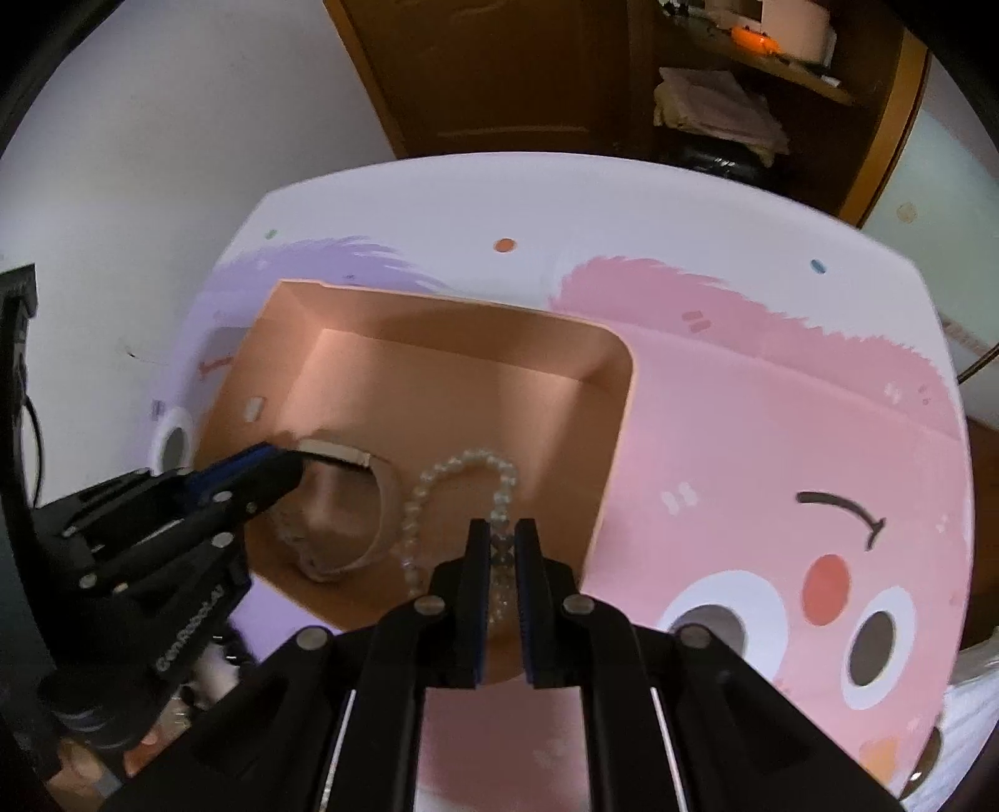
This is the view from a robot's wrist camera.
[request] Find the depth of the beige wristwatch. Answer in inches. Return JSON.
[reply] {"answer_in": 6.4}
